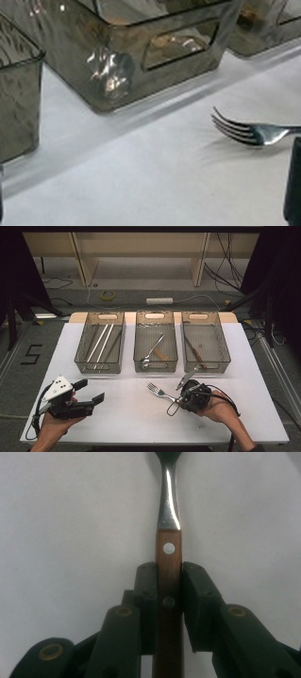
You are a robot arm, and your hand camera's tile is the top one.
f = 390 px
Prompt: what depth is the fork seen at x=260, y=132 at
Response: 12.3 inches

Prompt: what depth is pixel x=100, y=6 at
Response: 17.4 inches

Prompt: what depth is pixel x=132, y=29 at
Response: 10.3 inches

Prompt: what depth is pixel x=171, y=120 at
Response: 12.3 inches

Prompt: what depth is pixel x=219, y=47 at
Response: 14.3 inches

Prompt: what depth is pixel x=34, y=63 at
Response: 8.3 inches

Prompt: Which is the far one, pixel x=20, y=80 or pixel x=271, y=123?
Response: Pixel x=271, y=123

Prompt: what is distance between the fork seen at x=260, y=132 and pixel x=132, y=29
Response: 5.2 inches

